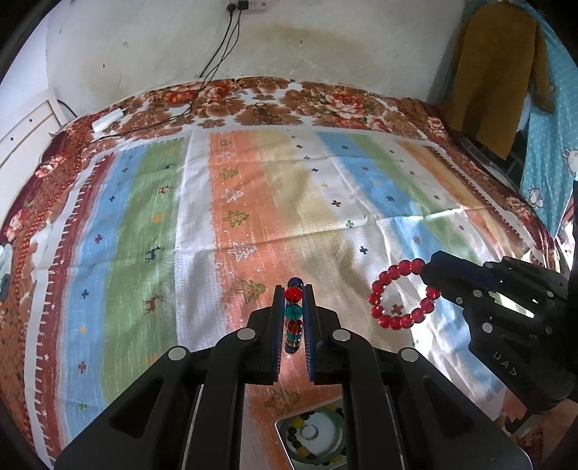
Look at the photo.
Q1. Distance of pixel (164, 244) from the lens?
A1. 31.0 centimeters

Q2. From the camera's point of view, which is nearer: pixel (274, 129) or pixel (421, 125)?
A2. Pixel (274, 129)

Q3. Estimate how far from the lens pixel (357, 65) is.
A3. 79.5 centimeters

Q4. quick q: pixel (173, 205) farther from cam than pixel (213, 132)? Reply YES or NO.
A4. NO

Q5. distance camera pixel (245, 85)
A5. 73.8 centimeters

